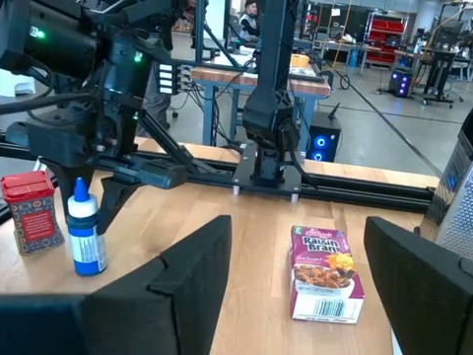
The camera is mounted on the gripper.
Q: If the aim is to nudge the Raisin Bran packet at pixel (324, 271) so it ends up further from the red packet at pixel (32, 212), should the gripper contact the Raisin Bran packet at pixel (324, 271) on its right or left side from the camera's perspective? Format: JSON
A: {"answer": "left"}
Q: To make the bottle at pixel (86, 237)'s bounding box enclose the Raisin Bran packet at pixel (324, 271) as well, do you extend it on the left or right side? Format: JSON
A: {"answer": "right"}
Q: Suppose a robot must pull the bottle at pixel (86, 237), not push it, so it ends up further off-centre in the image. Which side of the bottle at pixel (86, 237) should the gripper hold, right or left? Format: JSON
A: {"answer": "left"}
